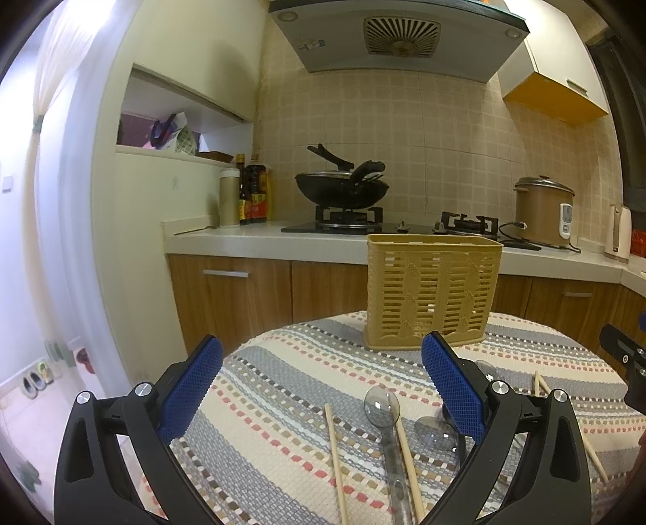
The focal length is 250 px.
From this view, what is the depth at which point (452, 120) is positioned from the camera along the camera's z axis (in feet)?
2.853

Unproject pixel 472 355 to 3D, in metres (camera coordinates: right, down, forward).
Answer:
(0.201, 0.119, 0.276)

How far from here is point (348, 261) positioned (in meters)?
0.516

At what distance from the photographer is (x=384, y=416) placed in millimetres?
204

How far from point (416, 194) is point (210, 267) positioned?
0.862 metres

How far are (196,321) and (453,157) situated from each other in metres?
1.189

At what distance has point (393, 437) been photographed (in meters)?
0.177

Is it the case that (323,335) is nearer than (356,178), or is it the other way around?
(323,335)

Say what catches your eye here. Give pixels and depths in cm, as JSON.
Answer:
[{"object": "striped woven tablecloth", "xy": [290, 387], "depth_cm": 25.2}, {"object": "yellow slotted utensil basket", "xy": [431, 294], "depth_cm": 28.7}]

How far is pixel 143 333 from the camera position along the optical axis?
1.773 feet

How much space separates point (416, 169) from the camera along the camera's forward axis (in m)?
0.968

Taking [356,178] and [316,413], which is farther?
[356,178]

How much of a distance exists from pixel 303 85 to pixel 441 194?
83.0 cm

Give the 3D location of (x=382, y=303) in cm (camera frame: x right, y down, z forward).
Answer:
(7.5, 4.5, 30.0)

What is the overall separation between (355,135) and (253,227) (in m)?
0.620

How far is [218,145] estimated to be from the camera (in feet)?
3.598

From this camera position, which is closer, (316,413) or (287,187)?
(316,413)

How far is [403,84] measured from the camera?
87.3cm
